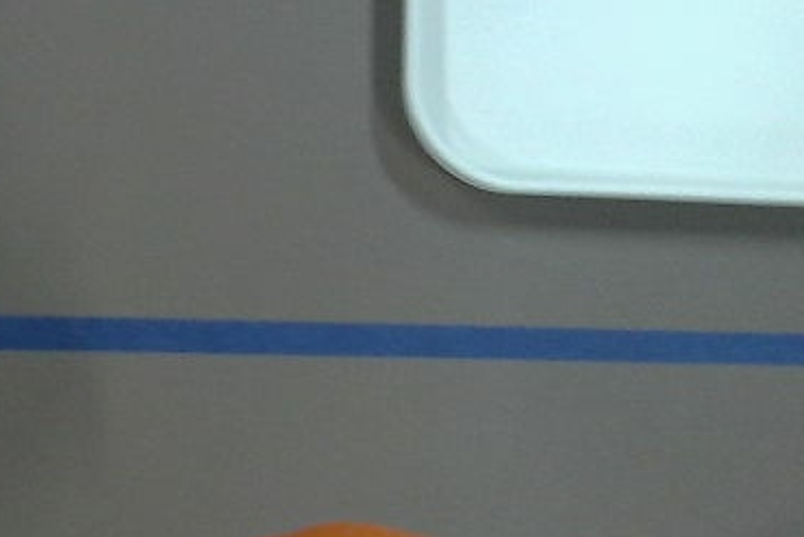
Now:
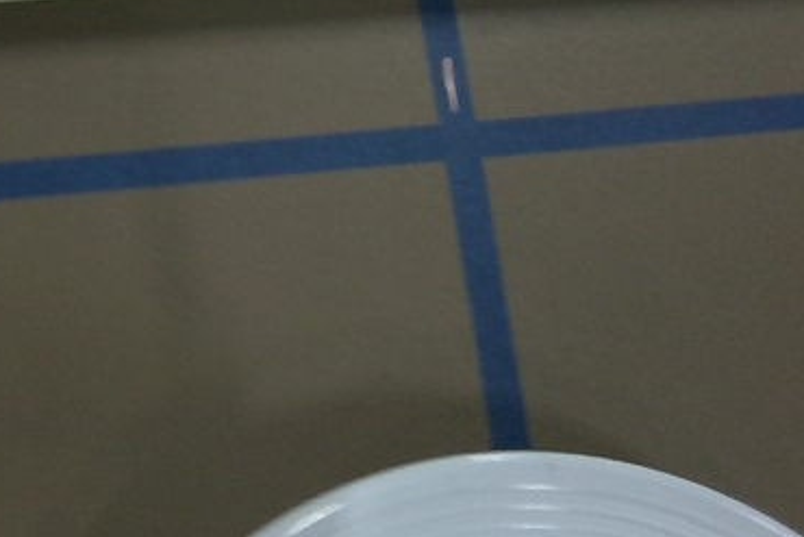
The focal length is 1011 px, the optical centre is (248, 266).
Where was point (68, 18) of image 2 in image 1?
[666, 217]
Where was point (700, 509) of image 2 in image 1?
out of view
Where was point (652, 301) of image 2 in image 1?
out of view
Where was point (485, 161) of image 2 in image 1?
out of view
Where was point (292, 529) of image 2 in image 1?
out of view
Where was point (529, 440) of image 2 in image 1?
out of view
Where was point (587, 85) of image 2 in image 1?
out of view
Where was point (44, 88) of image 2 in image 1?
[649, 274]
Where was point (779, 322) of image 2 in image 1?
out of view
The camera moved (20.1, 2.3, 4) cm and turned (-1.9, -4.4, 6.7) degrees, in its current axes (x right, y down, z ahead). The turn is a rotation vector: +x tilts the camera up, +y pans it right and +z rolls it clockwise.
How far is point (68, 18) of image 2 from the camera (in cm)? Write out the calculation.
Match in image 1: (666, 217)
Lens distortion: small
Corrected for the turn = (666, 217) rotated by (1.9, 4.4, -6.7) degrees = (750, 126)
Disparity in x = 750 - 68 = 682 px
Pixels from centre = 750 - 248 = 502 px
Depth = (focal length × move right - pixels from centre × move ahead) / disparity = (1011 × 20.1 - 502 × 4) / 682 = (20321.1 - 2008) / 682 = 18313.1 / 682 = 26.9 cm
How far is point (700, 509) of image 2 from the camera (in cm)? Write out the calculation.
Match in image 1: out of view, so can't triangulate
Depth by eye ≈ 21.4 cm
